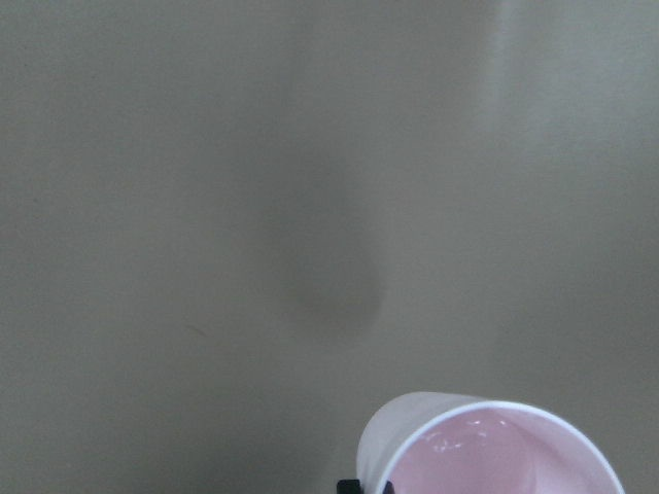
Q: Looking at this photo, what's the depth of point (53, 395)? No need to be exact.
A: It's roughly 11 inches from the lens.
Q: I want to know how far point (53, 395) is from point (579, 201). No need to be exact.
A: Close to 14 inches.
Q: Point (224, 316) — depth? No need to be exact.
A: Somewhere near 12 inches.
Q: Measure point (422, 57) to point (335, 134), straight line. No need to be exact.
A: Approximately 3 inches.
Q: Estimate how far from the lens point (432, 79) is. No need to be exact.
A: I'd say 12 inches.
